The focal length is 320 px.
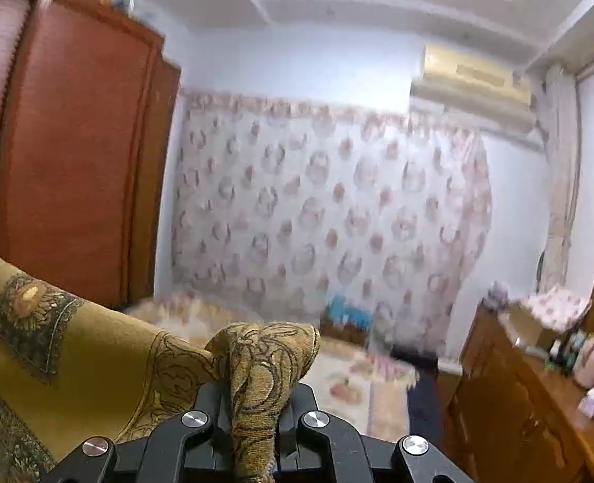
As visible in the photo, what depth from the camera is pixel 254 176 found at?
228.8cm

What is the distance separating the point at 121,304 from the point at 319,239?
1332 mm

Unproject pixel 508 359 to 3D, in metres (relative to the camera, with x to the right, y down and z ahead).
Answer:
(1.102, 0.549, 1.328)

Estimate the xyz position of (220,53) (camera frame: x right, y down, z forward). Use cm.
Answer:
(-55.8, -154.0, 229.5)

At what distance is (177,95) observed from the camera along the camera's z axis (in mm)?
2328

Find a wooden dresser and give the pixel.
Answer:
(532, 404)

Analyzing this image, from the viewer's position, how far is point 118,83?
1.140 m

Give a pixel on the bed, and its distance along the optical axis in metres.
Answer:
(360, 378), 1.274 metres

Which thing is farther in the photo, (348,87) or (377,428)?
(348,87)

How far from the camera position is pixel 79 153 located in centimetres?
104.6

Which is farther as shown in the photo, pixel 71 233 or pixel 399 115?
pixel 399 115

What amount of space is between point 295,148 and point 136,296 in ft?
4.627

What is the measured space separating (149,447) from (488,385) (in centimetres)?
190.3

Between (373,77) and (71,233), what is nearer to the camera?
(71,233)

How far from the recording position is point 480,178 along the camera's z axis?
1.925 m

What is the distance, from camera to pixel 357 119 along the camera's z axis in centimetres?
209.0

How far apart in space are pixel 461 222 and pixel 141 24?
214.2 cm

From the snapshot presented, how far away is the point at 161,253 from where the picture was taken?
2.486 meters

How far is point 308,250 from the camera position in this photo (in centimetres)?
226.1
